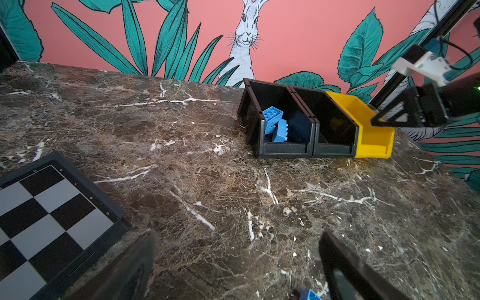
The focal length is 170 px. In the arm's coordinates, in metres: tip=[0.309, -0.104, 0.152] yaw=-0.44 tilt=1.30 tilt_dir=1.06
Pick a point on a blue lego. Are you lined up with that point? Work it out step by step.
Blue lego: at (280, 131)
Spot straight below the gripper: (203, 291)
Offset right in the image ≈ 0.130 m
Offset up in the image ≈ 0.249 m
Image right, in the arm's axes = (cos(yaw), sin(yaw)) = (cos(-0.44), sin(-0.44)) = (0.905, -0.426)
Image up, in the arm's axes = (-sin(yaw), cos(yaw)) = (0.426, 0.905)
Move = offset right * image right + offset up * image up = 0.130 * (0.905, -0.426) + 0.249 * (0.426, 0.905) = (0.224, 0.170) m
Goal = tip + move = (0.309, -0.104) + (0.224, 0.170) = (0.533, 0.066) m
Distance to move = sqrt(0.224^2 + 0.170^2) = 0.281 m
Lined up (within 0.02 m)? 0.281 >= 0.02, so no
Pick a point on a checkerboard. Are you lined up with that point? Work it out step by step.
Checkerboard: at (55, 217)
Spot straight below the gripper: (203, 291)
Offset right in the image ≈ -0.156 m
Offset up in the image ≈ 0.046 m
Image right, in the arm's axes = (cos(yaw), sin(yaw)) = (cos(-0.44), sin(-0.44)) = (0.905, -0.426)
Image up, in the arm's axes = (-sin(yaw), cos(yaw)) = (0.426, 0.905)
Move = offset right * image right + offset up * image up = -0.156 * (0.905, -0.426) + 0.046 * (0.426, 0.905) = (-0.122, 0.108) m
Goal = tip + move = (0.309, -0.104) + (-0.122, 0.108) = (0.187, 0.004) m
Distance to move = sqrt((-0.122)^2 + 0.108^2) = 0.163 m
Lined up (within 0.02 m)? 0.163 >= 0.02, so no
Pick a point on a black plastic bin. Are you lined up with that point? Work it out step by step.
Black plastic bin: at (264, 95)
Spot straight below the gripper: (203, 291)
Offset right in the image ≈ 0.100 m
Offset up in the image ≈ 0.352 m
Image right, in the arm's axes = (cos(yaw), sin(yaw)) = (cos(-0.44), sin(-0.44)) = (0.905, -0.426)
Image up, in the arm's axes = (-sin(yaw), cos(yaw)) = (0.426, 0.905)
Move = offset right * image right + offset up * image up = 0.100 * (0.905, -0.426) + 0.352 * (0.426, 0.905) = (0.240, 0.276) m
Goal = tip + move = (0.309, -0.104) + (0.240, 0.276) = (0.549, 0.172) m
Distance to move = sqrt(0.240^2 + 0.276^2) = 0.366 m
Lined up (within 0.02 m)? 0.366 >= 0.02, so no
